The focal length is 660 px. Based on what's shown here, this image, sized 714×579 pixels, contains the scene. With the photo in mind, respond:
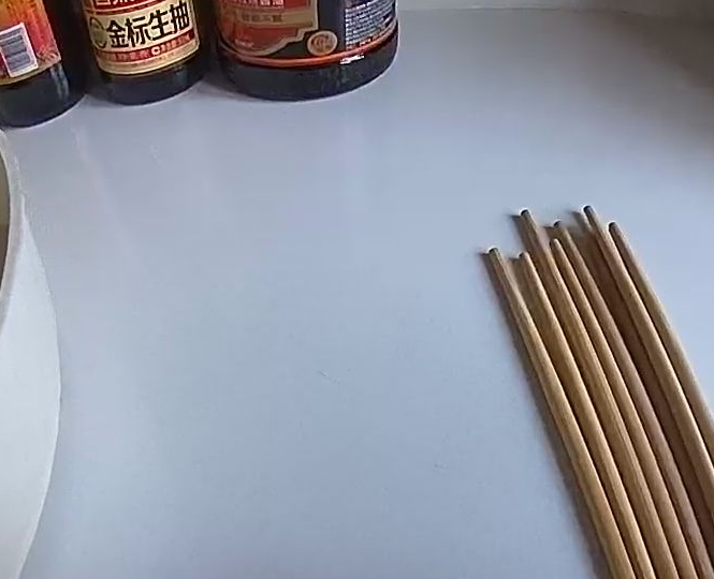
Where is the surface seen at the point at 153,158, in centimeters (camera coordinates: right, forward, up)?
(-10.4, 32.6, 7.1)

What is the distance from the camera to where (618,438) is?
21.7cm

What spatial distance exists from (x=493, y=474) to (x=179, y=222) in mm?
178

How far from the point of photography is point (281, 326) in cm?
25.5

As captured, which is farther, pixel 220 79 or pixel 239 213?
pixel 220 79

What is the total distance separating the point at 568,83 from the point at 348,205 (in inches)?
6.54

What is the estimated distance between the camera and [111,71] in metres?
0.340

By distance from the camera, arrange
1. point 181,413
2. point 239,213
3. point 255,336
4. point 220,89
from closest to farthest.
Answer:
1. point 181,413
2. point 255,336
3. point 239,213
4. point 220,89

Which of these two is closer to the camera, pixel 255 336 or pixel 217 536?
pixel 217 536

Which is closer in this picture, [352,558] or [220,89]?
[352,558]

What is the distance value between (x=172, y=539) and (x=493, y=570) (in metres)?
0.108

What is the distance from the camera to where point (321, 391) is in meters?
0.237

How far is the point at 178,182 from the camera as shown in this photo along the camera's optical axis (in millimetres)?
312

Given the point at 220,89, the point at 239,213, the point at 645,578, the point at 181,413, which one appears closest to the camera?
the point at 645,578

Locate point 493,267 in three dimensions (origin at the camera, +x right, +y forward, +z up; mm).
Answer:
(56, 272, 10)

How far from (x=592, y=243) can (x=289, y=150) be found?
15.0cm

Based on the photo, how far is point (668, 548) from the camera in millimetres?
190

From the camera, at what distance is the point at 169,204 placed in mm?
303

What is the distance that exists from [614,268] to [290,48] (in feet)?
0.626

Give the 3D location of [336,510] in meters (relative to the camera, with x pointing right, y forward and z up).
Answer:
(-0.007, 0.208, -0.073)

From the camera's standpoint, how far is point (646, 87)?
36.6 centimetres

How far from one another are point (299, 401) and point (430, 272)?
0.078m

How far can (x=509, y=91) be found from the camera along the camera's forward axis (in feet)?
1.162
